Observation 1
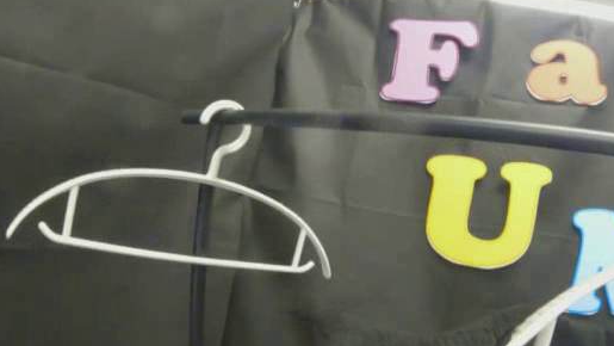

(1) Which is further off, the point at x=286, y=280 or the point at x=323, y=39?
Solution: The point at x=323, y=39.
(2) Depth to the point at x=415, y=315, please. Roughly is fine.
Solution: 88 cm from the camera.
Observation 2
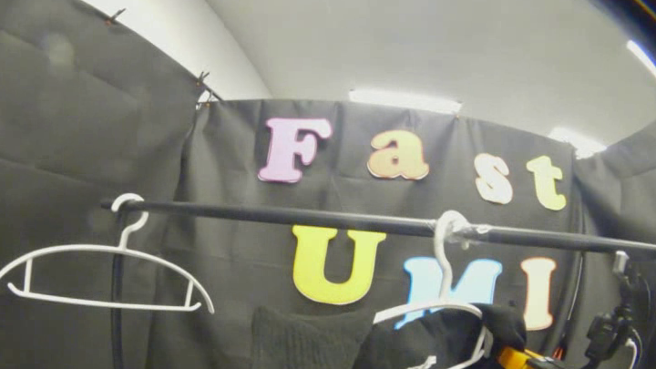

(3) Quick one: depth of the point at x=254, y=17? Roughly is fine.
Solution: Roughly 219 cm.
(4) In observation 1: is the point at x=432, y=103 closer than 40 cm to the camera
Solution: No
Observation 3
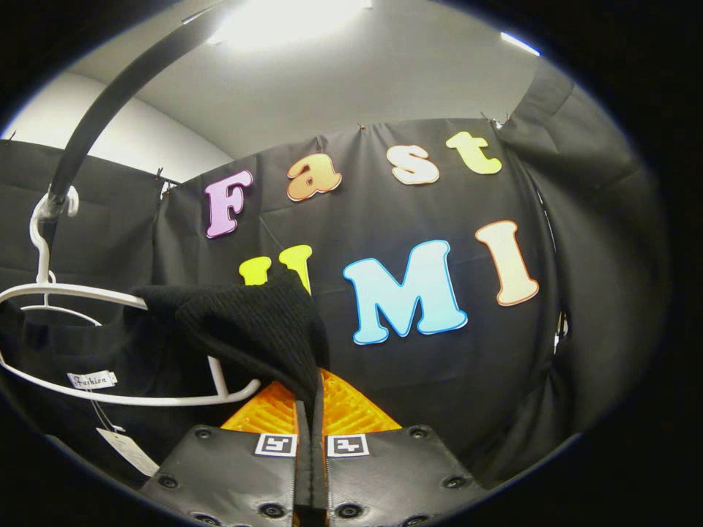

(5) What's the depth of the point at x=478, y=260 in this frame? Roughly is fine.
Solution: 67 cm, roughly.
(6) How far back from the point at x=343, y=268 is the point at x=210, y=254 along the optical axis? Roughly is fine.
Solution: The point at x=210, y=254 sits 11 cm further back.
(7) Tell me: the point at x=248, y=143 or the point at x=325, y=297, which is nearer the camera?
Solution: Closer: the point at x=325, y=297
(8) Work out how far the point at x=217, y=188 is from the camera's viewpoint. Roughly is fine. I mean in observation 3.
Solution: I'd say 95 cm.
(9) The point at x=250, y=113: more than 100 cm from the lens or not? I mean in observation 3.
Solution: Yes
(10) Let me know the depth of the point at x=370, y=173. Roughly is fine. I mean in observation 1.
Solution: The depth is 105 cm.
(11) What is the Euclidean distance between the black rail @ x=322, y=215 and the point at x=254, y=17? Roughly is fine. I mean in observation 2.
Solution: About 266 cm apart.
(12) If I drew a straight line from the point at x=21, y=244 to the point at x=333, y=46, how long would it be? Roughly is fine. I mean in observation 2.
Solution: 284 cm
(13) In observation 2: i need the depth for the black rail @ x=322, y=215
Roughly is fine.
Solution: I'd estimate 30 cm.
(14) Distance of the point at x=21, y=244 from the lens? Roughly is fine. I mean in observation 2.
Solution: 42 cm.
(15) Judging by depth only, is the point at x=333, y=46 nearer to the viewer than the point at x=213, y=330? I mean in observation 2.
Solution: No
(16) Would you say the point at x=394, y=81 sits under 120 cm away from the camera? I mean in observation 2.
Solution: No
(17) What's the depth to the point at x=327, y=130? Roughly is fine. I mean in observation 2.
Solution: Roughly 126 cm.
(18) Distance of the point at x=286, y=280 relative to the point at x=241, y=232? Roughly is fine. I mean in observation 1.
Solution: They're about 22 cm apart.
